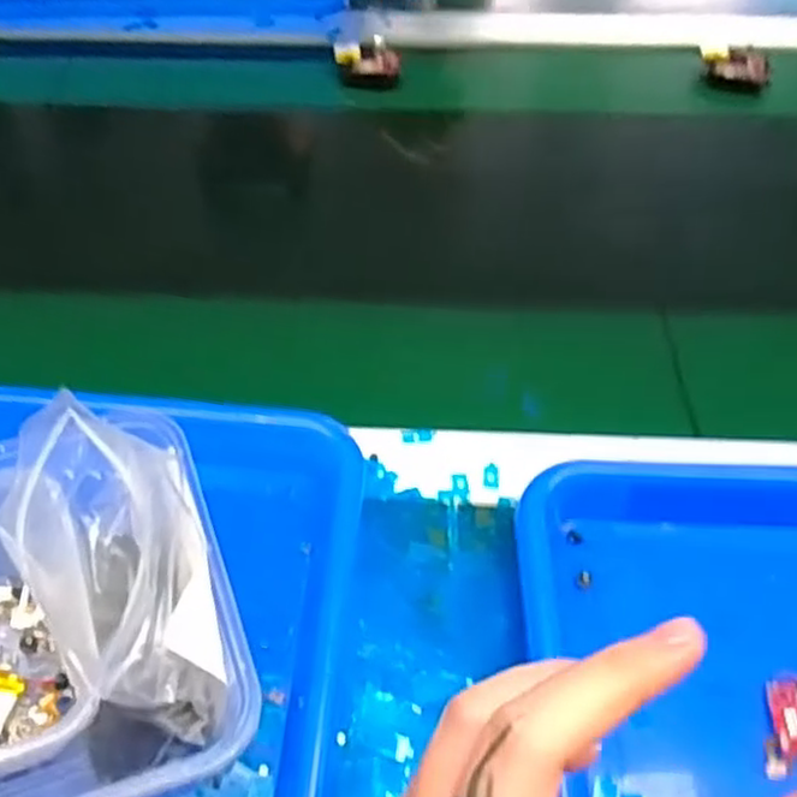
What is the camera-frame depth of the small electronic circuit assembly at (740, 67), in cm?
63.2
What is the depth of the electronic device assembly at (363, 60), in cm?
63.7
